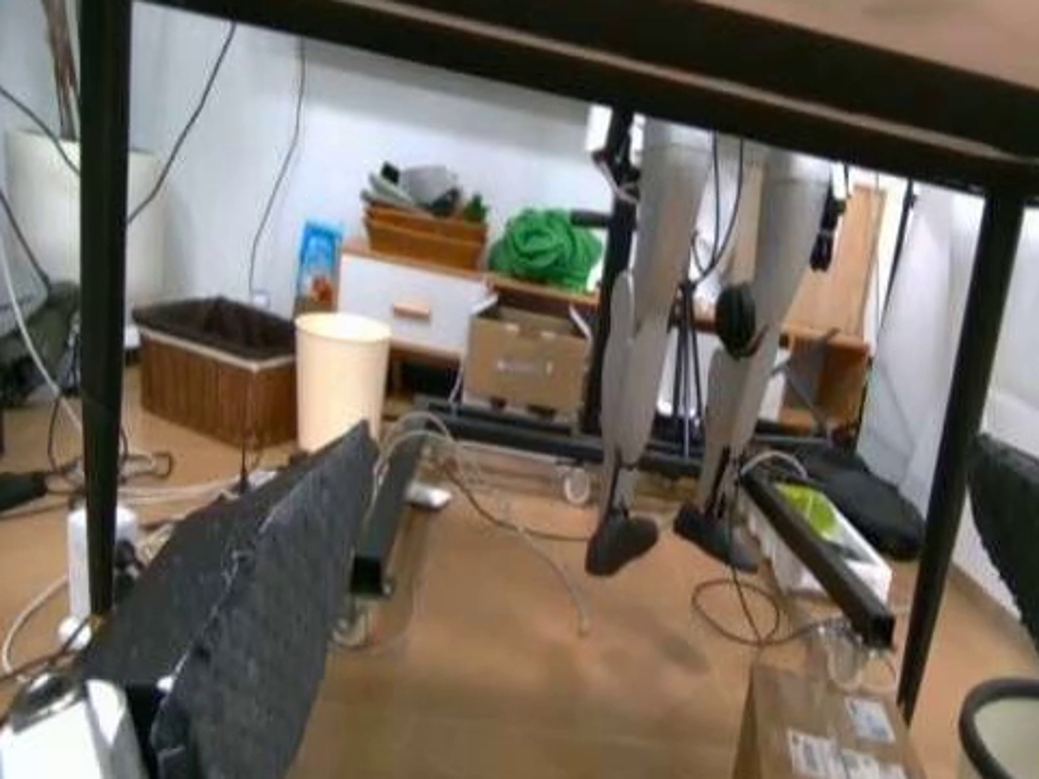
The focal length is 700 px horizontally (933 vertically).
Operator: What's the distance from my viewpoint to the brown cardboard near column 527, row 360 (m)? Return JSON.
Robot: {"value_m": 2.162}
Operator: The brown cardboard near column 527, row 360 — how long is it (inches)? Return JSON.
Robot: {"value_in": 14.3}
